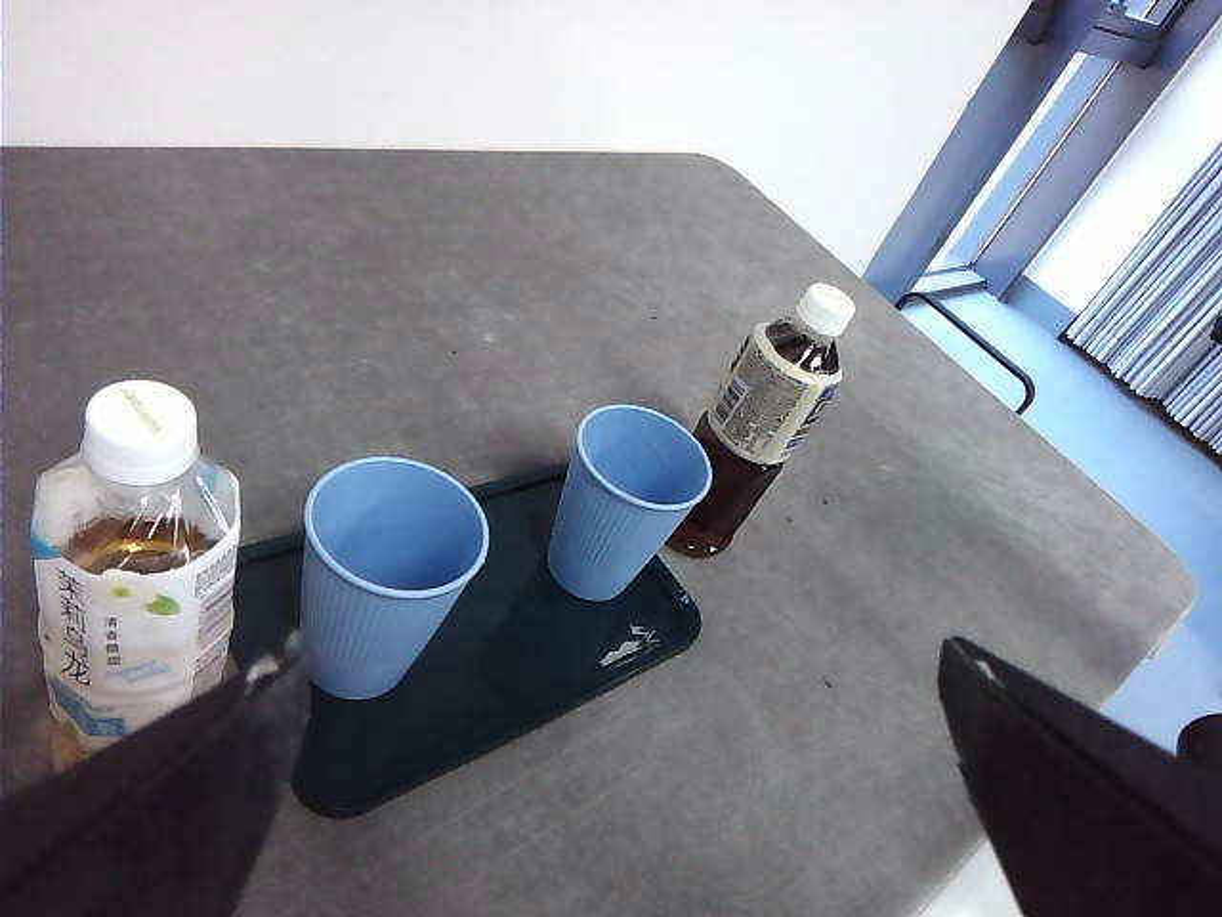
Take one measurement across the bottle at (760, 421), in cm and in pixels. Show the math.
Physical size: about 6.0 cm
Edges: (717, 393), (798, 446)
Size in pixels = sqrt((798 - 717)^2 + (446 - 393)^2) = 97 px
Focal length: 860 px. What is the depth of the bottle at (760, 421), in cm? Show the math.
Depth = focal length * physical size / size in pixels = 860 * 6.0 / 97 = 53.2 cm
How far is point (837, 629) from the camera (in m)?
0.614
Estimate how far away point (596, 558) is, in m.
0.515
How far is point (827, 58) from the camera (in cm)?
112.9
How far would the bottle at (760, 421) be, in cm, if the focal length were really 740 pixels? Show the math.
Depth = focal length * physical size / size in pixels = 740 * 6.0 / 97 = 45.8 cm
